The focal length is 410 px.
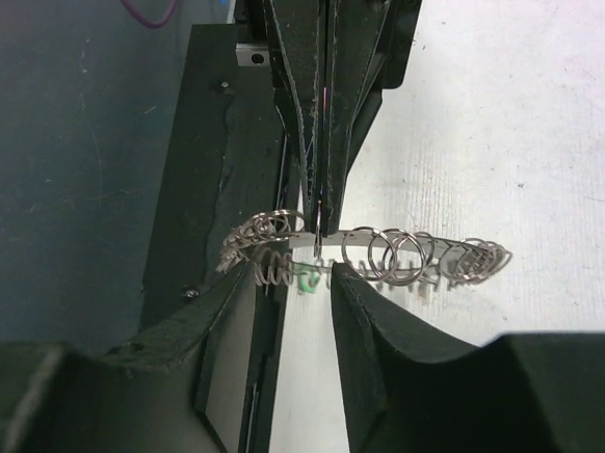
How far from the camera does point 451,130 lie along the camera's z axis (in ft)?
1.400

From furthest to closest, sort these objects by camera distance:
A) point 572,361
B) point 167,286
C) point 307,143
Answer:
point 167,286 → point 307,143 → point 572,361

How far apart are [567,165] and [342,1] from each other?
1.217 ft

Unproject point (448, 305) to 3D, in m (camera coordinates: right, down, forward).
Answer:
(0.138, 0.075, 0.387)

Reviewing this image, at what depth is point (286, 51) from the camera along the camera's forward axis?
0.436 feet

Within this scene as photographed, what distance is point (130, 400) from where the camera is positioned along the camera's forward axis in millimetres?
46

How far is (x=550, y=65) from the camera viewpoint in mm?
428

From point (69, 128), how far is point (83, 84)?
60 mm

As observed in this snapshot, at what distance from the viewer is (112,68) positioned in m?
0.505

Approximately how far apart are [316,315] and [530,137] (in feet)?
0.924

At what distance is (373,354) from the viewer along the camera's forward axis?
70mm

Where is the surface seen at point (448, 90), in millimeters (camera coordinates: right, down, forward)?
(157, -146, 438)

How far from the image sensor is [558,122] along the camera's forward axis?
1.356 feet

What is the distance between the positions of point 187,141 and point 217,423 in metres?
0.425

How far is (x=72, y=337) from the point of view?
1.413 ft

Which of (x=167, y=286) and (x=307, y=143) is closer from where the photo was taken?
(x=307, y=143)

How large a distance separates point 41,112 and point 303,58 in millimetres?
504

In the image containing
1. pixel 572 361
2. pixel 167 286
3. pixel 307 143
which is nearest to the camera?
pixel 572 361

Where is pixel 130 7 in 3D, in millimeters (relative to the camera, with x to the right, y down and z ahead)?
(-223, -284, 520)

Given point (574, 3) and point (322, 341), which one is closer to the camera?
point (322, 341)

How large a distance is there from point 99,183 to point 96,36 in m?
0.206

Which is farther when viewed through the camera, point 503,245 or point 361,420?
point 503,245

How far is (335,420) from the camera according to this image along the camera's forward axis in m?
0.377
